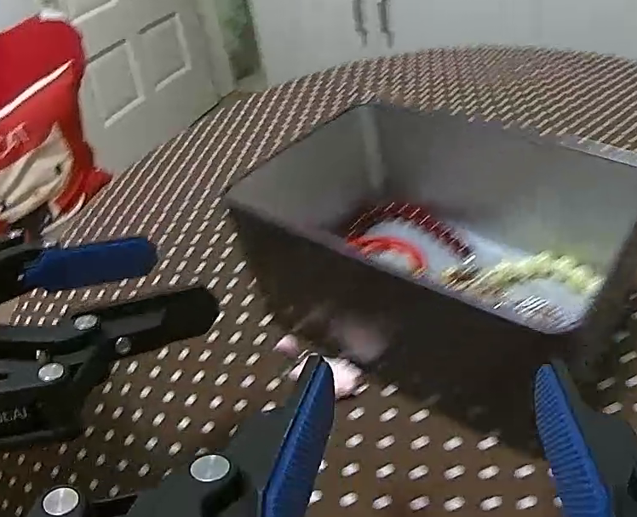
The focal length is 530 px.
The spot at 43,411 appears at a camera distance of 4.5 inches.
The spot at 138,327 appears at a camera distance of 6.0 inches.
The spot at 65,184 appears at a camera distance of 37.3 inches.
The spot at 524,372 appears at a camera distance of 5.2 inches.
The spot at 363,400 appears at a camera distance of 7.6 inches.
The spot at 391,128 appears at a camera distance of 9.4 inches.
